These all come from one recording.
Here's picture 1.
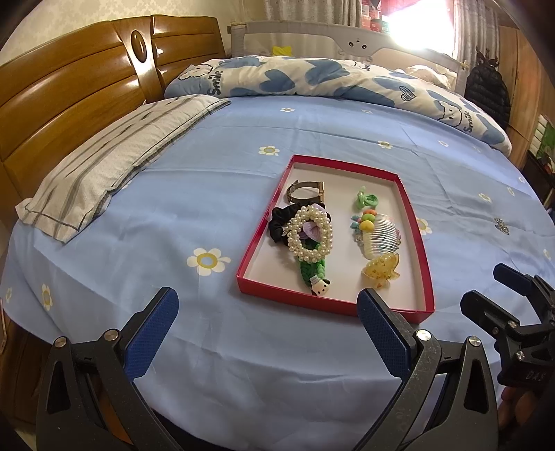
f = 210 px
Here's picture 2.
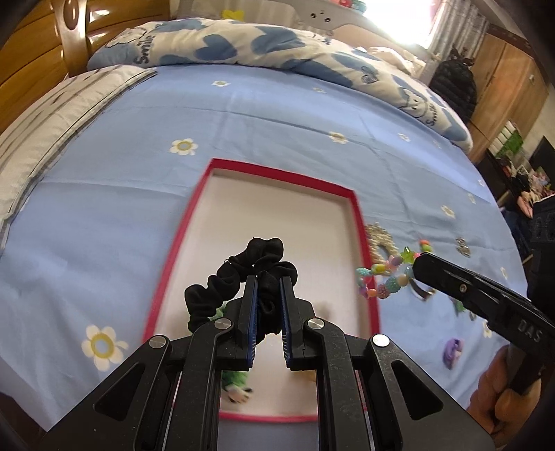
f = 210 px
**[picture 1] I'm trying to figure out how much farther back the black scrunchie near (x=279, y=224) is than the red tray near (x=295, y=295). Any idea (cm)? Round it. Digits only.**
8

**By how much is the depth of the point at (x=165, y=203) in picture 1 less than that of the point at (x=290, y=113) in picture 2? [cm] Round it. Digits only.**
11

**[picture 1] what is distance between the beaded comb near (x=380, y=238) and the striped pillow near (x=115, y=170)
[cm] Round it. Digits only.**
52

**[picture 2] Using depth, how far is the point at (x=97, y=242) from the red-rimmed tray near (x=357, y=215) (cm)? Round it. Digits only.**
34

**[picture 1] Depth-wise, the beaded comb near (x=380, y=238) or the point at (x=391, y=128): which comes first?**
beaded comb near (x=380, y=238)

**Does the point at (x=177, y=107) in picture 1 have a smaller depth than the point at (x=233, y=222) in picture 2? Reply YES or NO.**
NO

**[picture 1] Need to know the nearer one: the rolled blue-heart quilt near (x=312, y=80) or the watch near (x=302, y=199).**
watch

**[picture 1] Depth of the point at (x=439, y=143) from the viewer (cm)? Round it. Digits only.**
54

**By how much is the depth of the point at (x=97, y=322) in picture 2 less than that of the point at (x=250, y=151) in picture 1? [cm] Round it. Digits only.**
31

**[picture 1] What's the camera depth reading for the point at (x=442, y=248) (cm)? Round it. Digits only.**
25

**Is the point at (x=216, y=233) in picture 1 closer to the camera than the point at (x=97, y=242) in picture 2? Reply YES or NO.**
NO

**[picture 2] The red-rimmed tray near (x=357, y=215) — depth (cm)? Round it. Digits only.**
28

